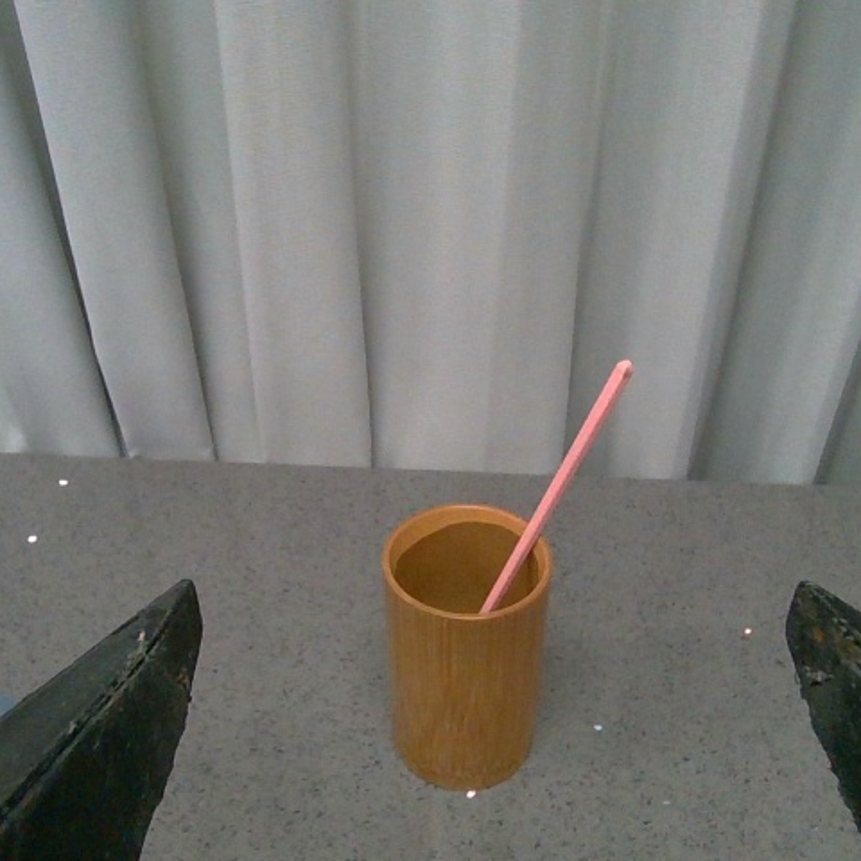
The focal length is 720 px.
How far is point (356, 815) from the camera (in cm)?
36.5
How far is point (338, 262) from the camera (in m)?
0.537
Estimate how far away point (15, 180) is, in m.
0.523
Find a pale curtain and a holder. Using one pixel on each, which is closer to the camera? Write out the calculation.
Pale curtain: pixel (388, 216), depth ~ 54.5 cm
Holder: pixel (467, 666), depth ~ 32.6 cm
Compare the depths: 32.6 < 54.5
Closer to the camera: holder
